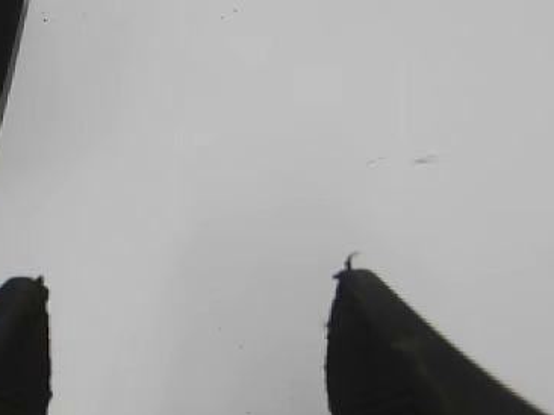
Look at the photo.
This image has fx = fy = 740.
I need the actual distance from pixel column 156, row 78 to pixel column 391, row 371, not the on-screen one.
~357 mm

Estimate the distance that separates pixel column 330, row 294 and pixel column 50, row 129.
~177 mm

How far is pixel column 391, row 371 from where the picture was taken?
~94 mm

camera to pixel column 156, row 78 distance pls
~428 mm

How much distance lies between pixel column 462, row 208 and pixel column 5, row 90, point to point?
~262 mm

